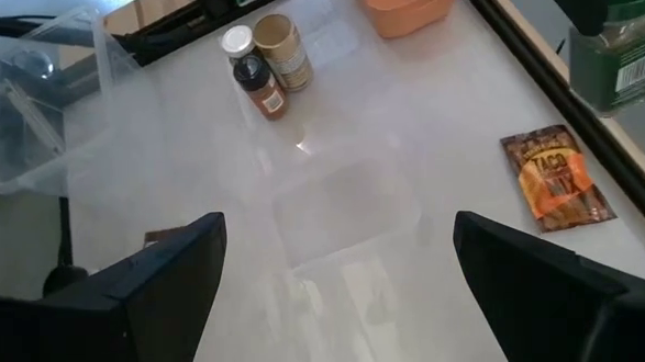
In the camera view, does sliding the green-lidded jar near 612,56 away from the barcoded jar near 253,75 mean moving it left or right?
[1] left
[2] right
2
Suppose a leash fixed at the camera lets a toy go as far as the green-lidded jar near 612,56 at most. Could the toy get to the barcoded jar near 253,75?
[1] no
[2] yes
1
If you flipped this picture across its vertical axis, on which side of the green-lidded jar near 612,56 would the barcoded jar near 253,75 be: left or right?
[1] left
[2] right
2
